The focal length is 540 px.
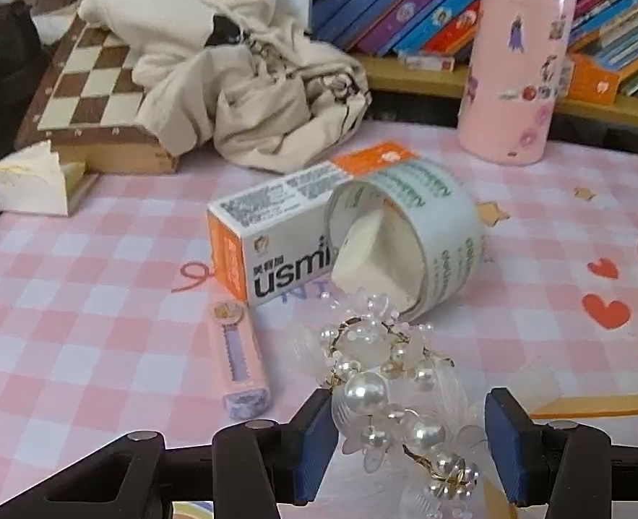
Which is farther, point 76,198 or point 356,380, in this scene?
point 76,198

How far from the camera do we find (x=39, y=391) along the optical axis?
264 millimetres

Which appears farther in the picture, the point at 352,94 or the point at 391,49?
the point at 391,49

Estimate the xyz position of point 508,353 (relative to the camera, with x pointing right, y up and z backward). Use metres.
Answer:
(0.106, -0.054, -0.289)

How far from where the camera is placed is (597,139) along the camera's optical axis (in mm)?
568

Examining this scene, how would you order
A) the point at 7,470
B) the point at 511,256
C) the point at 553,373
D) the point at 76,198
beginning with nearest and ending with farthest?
the point at 7,470 → the point at 553,373 → the point at 511,256 → the point at 76,198

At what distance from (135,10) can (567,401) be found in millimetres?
414

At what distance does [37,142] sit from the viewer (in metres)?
0.407

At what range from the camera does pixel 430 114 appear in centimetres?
57.2

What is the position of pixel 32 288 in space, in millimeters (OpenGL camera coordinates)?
(-197, -18, -331)

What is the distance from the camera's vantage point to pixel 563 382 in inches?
10.68

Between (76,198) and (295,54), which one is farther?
(295,54)

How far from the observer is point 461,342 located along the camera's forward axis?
296mm

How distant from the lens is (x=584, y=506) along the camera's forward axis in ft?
0.217

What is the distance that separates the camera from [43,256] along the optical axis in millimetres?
358

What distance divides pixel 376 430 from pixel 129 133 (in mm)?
354

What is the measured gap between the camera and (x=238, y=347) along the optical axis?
275 mm

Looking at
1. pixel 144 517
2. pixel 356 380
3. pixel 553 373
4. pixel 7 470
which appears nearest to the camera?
pixel 144 517

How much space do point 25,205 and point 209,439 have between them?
27.1 cm

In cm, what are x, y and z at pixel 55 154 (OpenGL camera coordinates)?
(-20.9, 8.1, -38.4)

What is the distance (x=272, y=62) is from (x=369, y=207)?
237mm

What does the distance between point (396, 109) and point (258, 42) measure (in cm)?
19.6

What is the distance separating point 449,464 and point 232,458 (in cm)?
7.0
